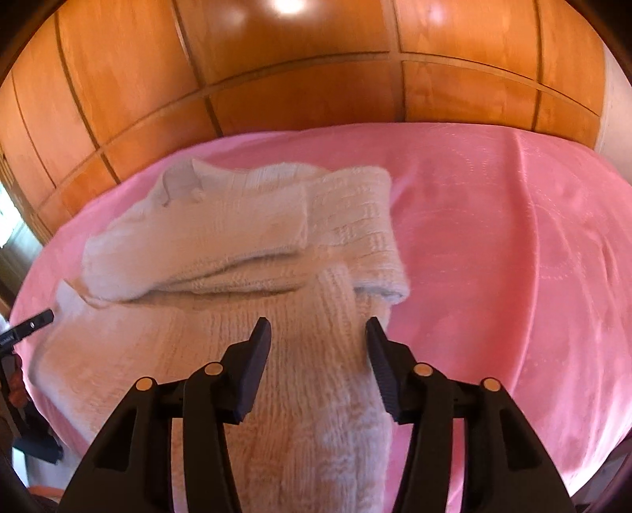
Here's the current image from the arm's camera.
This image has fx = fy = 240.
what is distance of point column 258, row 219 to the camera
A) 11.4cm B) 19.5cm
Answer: B
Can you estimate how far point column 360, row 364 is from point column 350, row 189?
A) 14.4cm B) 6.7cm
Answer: A
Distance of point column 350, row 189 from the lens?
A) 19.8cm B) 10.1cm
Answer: A
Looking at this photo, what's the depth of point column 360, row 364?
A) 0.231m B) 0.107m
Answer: B
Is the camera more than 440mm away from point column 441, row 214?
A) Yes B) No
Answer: B
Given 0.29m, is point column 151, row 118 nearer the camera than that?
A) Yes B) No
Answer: B
